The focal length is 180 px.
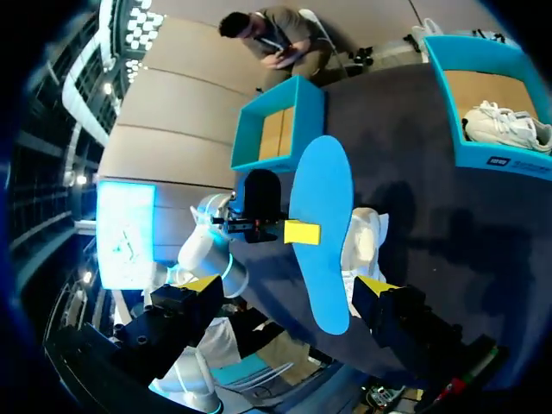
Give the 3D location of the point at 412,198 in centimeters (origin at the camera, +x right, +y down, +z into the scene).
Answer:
(30.0, -3.2, 36.5)

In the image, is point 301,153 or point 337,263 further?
point 301,153

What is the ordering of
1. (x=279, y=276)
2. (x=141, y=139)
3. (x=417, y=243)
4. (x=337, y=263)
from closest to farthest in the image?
(x=337, y=263) → (x=417, y=243) → (x=279, y=276) → (x=141, y=139)

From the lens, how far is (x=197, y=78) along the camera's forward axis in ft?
5.404

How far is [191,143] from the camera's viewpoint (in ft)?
5.986

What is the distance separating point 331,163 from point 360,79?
504mm

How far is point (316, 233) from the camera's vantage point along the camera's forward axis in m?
0.192

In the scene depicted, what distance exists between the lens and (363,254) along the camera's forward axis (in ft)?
1.369

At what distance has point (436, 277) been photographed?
11.93 inches

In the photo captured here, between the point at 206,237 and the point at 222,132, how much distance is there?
85.43 inches

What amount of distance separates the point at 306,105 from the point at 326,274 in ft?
1.632

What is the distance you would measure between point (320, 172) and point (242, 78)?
2651mm

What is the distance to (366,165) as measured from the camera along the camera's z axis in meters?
0.456

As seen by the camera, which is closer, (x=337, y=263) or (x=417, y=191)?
(x=337, y=263)

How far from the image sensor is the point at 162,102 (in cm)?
145.8

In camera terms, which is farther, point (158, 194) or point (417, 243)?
point (158, 194)

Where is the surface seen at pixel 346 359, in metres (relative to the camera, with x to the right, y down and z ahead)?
(0.194, 0.495, 0.439)

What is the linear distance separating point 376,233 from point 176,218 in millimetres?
1935

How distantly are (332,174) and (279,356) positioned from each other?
244.5cm

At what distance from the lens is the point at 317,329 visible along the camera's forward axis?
536mm

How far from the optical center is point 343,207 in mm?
177

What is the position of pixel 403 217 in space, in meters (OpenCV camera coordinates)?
(0.281, 0.014, 0.382)

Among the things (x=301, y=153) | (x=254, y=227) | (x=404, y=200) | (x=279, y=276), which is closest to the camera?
(x=254, y=227)
